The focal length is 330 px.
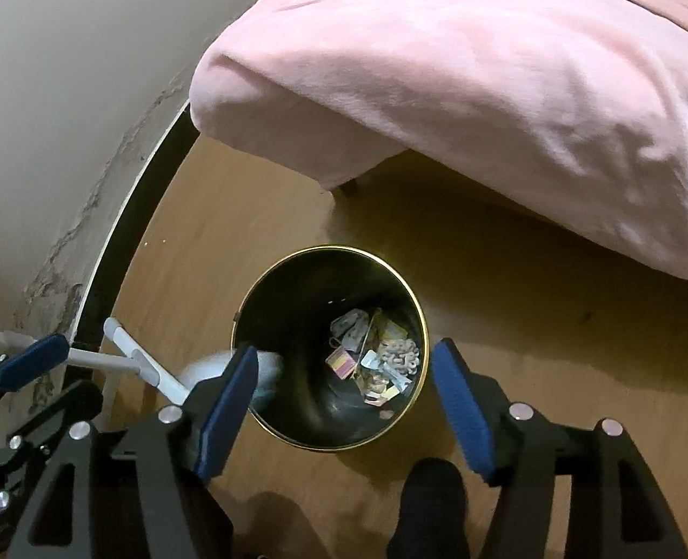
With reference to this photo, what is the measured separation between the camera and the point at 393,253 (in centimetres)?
63.9

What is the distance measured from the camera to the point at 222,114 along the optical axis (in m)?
0.316

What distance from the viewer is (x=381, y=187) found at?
2.250ft

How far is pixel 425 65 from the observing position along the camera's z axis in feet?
0.661

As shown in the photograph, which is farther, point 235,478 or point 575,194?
point 235,478

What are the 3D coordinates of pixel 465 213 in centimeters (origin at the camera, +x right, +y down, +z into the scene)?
(23.9, -12.9, 61.6)

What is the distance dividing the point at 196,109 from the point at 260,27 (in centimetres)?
12.6

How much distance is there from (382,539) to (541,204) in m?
0.620

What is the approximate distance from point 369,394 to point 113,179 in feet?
2.878

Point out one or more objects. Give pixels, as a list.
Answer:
- cloth (267, 369)

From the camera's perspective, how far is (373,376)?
22.28 inches

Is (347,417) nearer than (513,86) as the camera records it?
No

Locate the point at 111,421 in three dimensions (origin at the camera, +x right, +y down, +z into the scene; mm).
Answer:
(-704, 438, 752)

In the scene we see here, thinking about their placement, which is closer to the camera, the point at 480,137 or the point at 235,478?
the point at 480,137

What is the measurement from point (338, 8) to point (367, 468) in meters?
0.686

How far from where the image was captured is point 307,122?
29.6 cm

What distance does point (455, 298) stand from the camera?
0.580 metres

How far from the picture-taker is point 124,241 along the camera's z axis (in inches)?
33.10
